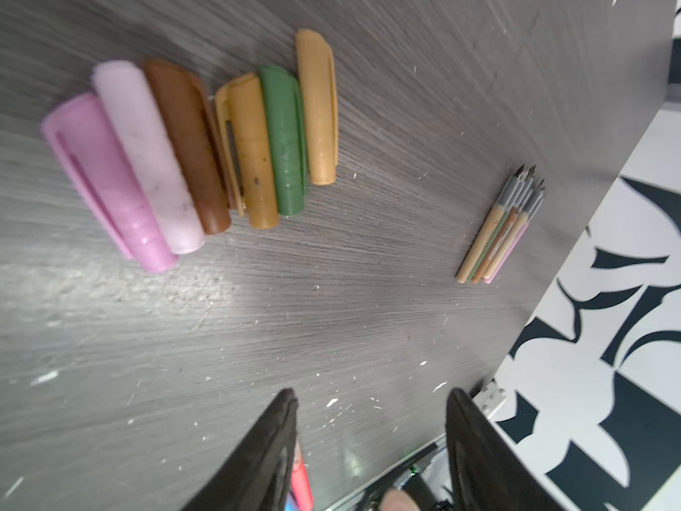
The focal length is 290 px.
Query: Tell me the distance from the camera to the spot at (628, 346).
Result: Roughly 507 mm.
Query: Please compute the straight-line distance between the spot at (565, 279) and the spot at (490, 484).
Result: About 714 mm apart.
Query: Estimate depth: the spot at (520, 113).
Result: Looks like 225 mm.
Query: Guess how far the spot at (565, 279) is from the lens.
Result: Its depth is about 595 mm.
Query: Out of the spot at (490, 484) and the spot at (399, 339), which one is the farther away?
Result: That would be the spot at (399, 339).
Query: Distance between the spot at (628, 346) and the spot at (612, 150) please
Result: It's about 362 mm.
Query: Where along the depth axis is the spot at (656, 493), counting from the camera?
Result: About 467 mm from the camera.
